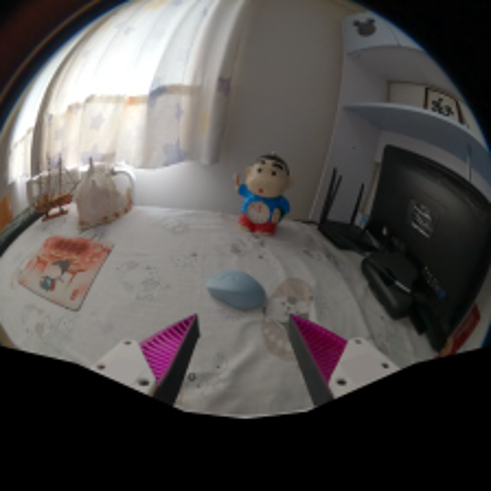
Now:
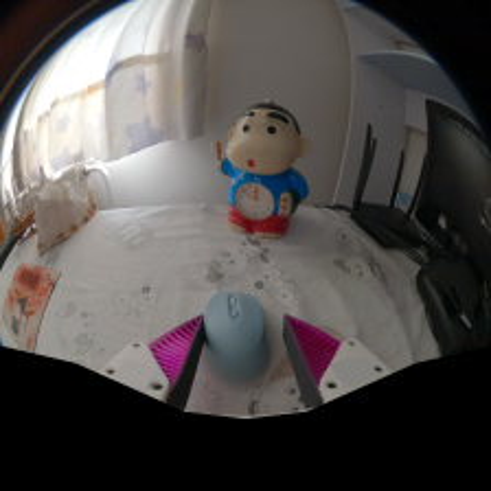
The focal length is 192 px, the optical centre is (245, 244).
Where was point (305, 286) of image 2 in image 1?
[286, 260]
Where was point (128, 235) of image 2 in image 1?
[170, 225]
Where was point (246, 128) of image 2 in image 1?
[259, 170]
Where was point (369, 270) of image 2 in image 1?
[326, 258]
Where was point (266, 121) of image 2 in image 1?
[271, 168]
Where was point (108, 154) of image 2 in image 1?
[141, 162]
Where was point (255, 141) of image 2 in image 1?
[264, 178]
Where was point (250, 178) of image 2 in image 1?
[258, 199]
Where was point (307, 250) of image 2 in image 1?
[287, 244]
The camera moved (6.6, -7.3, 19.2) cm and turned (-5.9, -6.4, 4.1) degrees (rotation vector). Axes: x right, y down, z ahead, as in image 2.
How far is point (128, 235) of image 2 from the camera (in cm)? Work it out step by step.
Match in image 1: (170, 225)
Lens distortion: too large to triangulate
Estimated depth ≈ 30.8 cm
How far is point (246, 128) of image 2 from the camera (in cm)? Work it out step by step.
Match in image 1: (259, 170)
Lens distortion: too large to triangulate
Estimated depth ≈ 22.5 cm
